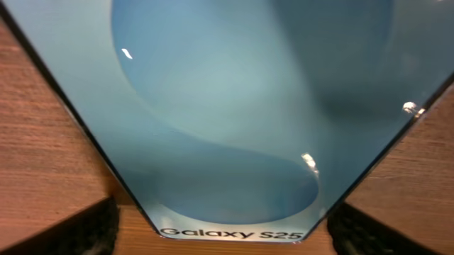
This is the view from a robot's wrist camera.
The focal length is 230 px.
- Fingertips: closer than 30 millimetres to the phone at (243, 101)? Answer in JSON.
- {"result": false}
